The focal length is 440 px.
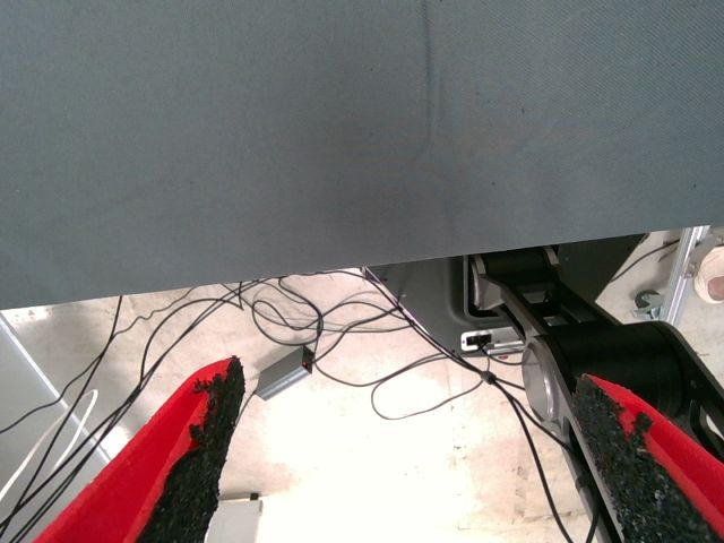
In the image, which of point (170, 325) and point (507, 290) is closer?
point (507, 290)

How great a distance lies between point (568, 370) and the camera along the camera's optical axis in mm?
511

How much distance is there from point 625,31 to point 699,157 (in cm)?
8.4

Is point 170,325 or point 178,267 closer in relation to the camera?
point 178,267

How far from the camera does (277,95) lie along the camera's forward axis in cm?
20.5

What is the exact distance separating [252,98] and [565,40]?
0.15 m

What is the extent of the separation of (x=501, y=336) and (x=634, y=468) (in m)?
1.01

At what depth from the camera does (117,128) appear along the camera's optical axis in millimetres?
210

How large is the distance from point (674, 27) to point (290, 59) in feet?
0.57

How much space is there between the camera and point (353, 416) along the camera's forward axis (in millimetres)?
1624

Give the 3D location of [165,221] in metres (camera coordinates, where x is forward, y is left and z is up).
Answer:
(0.238, 0.111, 0.030)

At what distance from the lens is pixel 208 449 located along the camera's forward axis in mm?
76

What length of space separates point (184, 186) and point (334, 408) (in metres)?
1.47

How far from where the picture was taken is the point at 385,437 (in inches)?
66.77

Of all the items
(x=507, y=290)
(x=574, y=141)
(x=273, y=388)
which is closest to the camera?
(x=574, y=141)

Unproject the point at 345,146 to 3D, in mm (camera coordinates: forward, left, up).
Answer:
(220, 12, 65)

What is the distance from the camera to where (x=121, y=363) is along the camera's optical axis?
1.40 metres

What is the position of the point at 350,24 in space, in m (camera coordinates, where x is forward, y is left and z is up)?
(0.190, 0.008, 0.110)

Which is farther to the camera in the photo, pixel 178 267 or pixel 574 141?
pixel 178 267

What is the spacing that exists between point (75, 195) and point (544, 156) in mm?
246

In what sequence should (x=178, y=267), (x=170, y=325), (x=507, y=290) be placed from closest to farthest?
(x=178, y=267)
(x=507, y=290)
(x=170, y=325)

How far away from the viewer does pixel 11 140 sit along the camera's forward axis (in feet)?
0.69

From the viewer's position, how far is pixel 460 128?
0.22 metres
